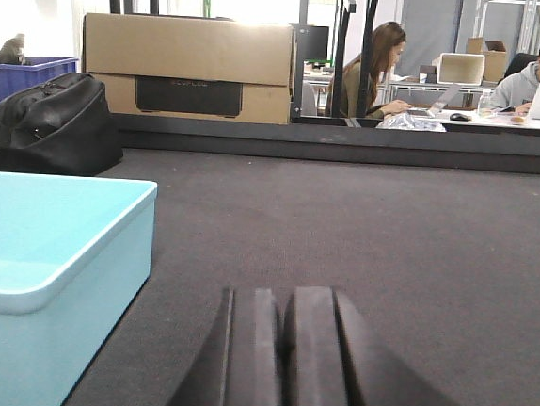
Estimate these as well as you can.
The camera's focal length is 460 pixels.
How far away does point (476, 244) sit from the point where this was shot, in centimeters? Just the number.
61.5
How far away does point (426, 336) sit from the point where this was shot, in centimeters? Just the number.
41.3
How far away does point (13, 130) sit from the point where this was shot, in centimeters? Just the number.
72.7
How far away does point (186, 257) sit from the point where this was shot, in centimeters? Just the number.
55.2
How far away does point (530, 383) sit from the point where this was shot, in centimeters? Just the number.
35.7
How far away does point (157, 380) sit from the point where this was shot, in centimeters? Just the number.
34.9
